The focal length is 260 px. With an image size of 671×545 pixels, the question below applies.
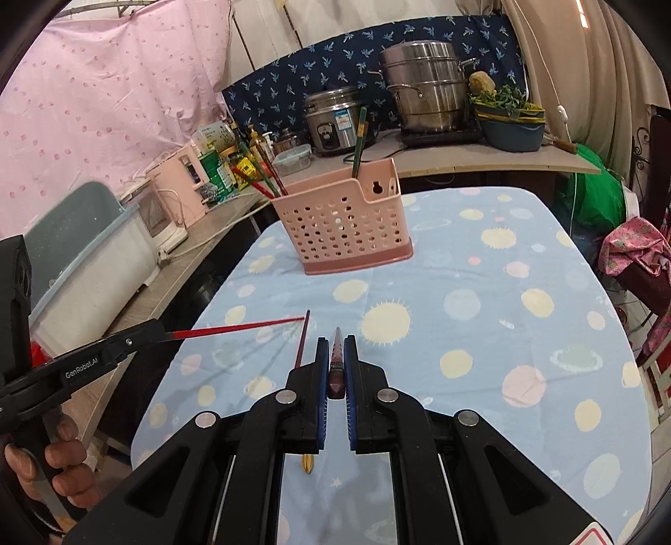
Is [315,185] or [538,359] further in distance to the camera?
[315,185]

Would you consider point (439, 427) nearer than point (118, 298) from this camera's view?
Yes

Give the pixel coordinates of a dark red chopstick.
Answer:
(336, 352)

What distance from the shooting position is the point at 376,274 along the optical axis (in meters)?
0.389

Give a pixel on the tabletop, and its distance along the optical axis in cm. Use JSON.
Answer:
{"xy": [482, 344], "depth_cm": 24.4}

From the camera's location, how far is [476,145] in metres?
0.662

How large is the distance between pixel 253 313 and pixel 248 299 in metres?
0.048

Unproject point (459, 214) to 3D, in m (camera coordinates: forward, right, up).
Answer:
(0.444, 0.232, 0.128)

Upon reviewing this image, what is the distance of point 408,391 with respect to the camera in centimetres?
23.9

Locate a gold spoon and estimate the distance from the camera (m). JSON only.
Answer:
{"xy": [308, 463], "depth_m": 0.208}

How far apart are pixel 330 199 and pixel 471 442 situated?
33.2 centimetres

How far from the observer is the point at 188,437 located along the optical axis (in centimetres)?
5.5

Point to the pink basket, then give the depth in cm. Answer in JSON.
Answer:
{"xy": [344, 218], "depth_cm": 36.2}

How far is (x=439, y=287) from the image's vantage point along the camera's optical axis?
327 mm

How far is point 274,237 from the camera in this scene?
609mm

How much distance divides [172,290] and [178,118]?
904 millimetres

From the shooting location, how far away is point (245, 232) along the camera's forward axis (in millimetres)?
796

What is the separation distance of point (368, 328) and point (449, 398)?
135 mm

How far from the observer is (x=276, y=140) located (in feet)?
3.873

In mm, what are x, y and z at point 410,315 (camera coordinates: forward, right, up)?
(310, 91, -42)

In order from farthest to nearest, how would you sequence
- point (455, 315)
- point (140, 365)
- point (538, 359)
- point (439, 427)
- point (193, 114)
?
point (193, 114)
point (140, 365)
point (455, 315)
point (538, 359)
point (439, 427)
